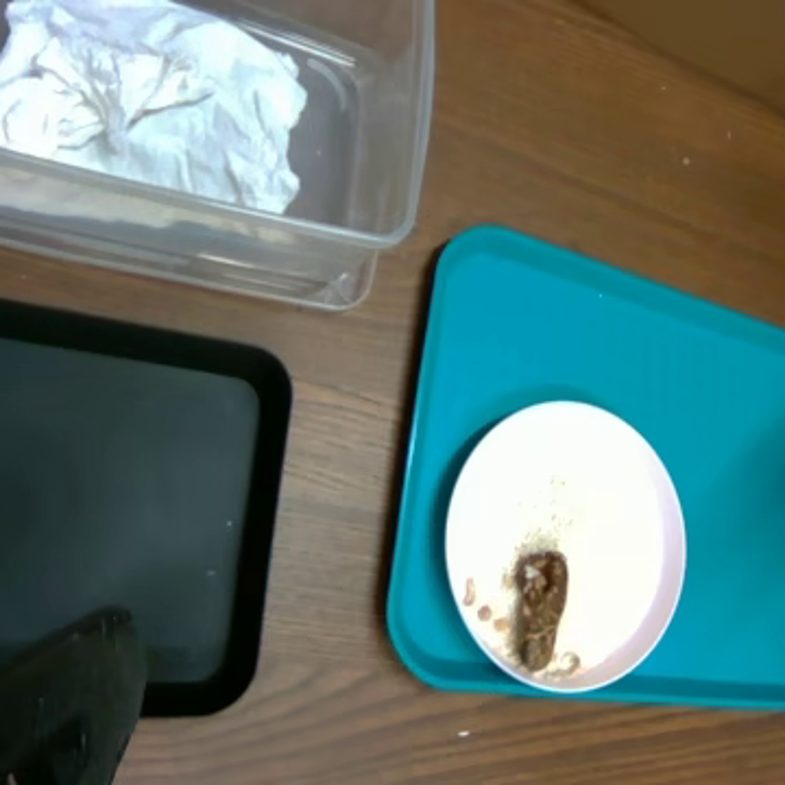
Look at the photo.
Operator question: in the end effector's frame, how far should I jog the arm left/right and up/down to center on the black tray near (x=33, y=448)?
The gripper should go 22.8cm to the left and 10.9cm down.
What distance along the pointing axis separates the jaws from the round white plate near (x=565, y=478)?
The round white plate near (x=565, y=478) is 33.8cm ahead.
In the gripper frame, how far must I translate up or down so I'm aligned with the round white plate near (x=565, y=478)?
Move the gripper 19.2cm down.
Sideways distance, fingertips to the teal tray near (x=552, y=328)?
My estimate is 4.9cm to the right.
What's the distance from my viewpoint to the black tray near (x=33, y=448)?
The black tray near (x=33, y=448) sits about 35.6cm away.
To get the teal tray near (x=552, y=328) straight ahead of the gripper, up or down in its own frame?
In gripper coordinates, the vertical direction toward the teal tray near (x=552, y=328) is down.
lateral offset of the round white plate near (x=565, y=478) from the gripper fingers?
5.5cm to the right, roughly.
